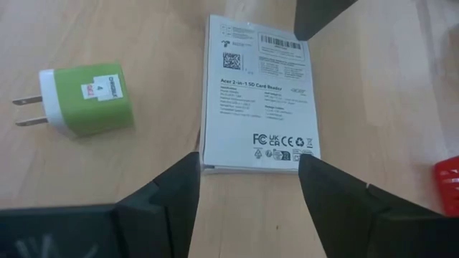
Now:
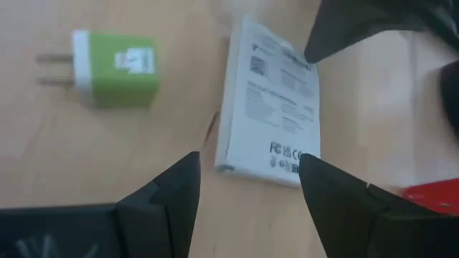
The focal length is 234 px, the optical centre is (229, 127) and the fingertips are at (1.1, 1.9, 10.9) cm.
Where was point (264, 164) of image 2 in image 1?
[249, 157]
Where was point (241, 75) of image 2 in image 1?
[212, 76]
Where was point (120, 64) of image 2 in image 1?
[87, 94]
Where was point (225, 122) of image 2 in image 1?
[204, 125]
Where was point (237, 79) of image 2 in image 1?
[208, 80]
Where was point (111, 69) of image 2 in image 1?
[80, 101]
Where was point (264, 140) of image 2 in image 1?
[245, 134]
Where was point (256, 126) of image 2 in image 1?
[236, 121]
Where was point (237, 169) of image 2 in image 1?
[218, 166]
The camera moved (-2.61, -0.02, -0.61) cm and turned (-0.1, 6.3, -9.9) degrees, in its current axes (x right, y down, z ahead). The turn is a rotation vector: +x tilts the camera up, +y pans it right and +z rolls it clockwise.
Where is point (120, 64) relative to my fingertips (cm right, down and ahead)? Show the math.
Match in image 1: (87, 94)
Lens distortion: small
With the camera's turn undone = (87, 94) rotated by (0.1, -6.3, 9.9) degrees = (58, 63)
Disparity in x = 58 - 120 = -62 px
Pixels from centre = 58 - 229 = -171 px
Depth = (focal length * move right - pixels from centre * move ahead) / disparity = (234 * (-2.61) - (-171) * (-0.61)) / (-62) = (-610.74 - 104.31) / (-62) = -715.05 / (-62) = 11.5 cm
Right of the camera = (x - centre x) * depth / focal length = (120 - 229) * 11.5 / 234 = -5.4 cm
Down from the camera = (y - centre y) * depth / focal length = (64 - 127) * 11.5 / 234 = -3.1 cm
From the fingertips = (right, down, depth) - fingertips = (-5.4, -3.1, 11.5) - (1.1, 1.9, 10.9) = (-6.5, -5.0, 0.6) cm
Would the fingertips close on that exact spot? no
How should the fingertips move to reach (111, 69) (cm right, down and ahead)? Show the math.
Match in image 1: (80, 101)
Lens distortion: small
With the camera's turn undone = (80, 101) rotated by (0.1, -6.3, 9.9) degrees = (49, 69)
Disparity in x = 49 - 111 = -62 px
Pixels from centre = 49 - 229 = -180 px
Depth = (focal length * move right - pixels from centre * move ahead) / disparity = (234 * (-2.61) - (-180) * (-0.61)) / (-62) = (-610.74 - 109.8) / (-62) = -720.54 / (-62) = 11.6 cm
Right of the camera = (x - centre x) * depth / focal length = (111 - 229) * 11.6 / 234 = -5.8 cm
Down from the camera = (y - centre y) * depth / focal length = (69 - 127) * 11.6 / 234 = -2.9 cm
From the fingertips = (right, down, depth) - fingertips = (-5.8, -2.9, 11.6) - (1.1, 1.9, 10.9) = (-6.9, -4.8, 0.7) cm
Would the fingertips close on that exact spot? no
